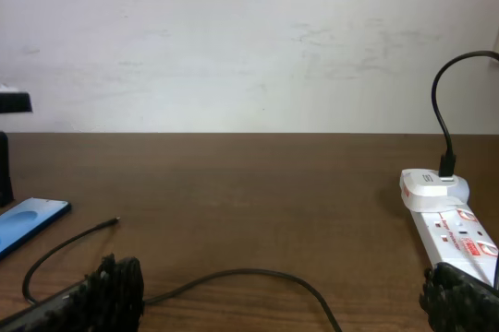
what's the forward distance to the white adapter at pixel (434, 188) from the fingertips along the gripper's pointing direction
Answer in cm.
22.8 cm.

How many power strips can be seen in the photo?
Just one

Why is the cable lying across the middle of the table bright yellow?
The cable lying across the table is black, not yellow.

How far laterally do the gripper fingers have to travel to be aligned with the white adapter at pixel (434, 188) in cm?
16.5 cm right.

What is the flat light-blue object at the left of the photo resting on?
Table

